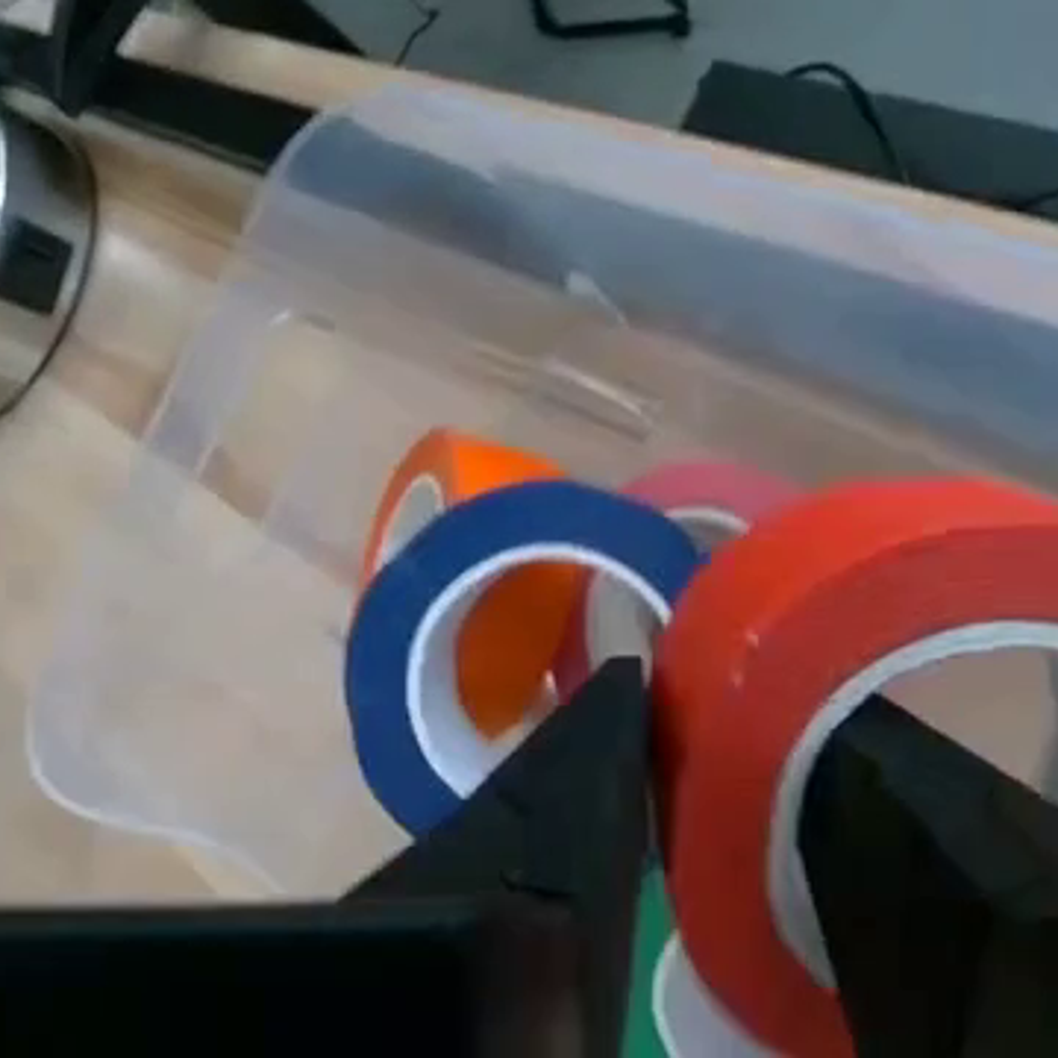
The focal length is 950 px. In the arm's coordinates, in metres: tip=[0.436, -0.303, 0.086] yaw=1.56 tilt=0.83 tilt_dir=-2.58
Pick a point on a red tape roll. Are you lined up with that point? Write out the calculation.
Red tape roll: at (900, 574)
Going straight down, the gripper lands at: (727, 691)
Offset right in the picture ≈ 0.025 m
Offset up in the picture ≈ 0.007 m
Picture right, in the arm's axes = (cos(yaw), sin(yaw)) = (cos(1.56), sin(1.56)) = (0.011, 1.000)
Picture up, in the arm's axes = (-sin(yaw), cos(yaw)) = (-1.000, 0.011)
Move = offset right × picture right + offset up × picture up = 0.025 × (0.011, 1.000) + 0.007 × (-1.000, 0.011) = (-0.007, 0.025) m
Goal = tip + move = (0.436, -0.303) + (-0.007, 0.025) = (0.429, -0.278) m
Length of the move = √((-0.007)² + 0.025²) = 0.026 m
Lined up (within 0.02 m)? 0.026 ≥ 0.02, so no
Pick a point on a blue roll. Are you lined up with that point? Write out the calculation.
Blue roll: at (542, 518)
Going straight down, the gripper lands at: (727, 691)
Offset right in the picture ≈ -0.034 m
Offset up in the picture ≈ 0.030 m
Picture right, in the arm's axes = (cos(yaw), sin(yaw)) = (cos(1.56), sin(1.56)) = (0.011, 1.000)
Picture up, in the arm's axes = (-sin(yaw), cos(yaw)) = (-1.000, 0.011)
Move = offset right × picture right + offset up × picture up = -0.034 × (0.011, 1.000) + 0.030 × (-1.000, 0.011) = (-0.030, -0.034) m
Goal = tip + move = (0.436, -0.303) + (-0.030, -0.034) = (0.406, -0.337) m
Length of the move = √((-0.030)² + (-0.034)²) = 0.045 m
Lined up (within 0.02 m)? 0.045 ≥ 0.02, so no
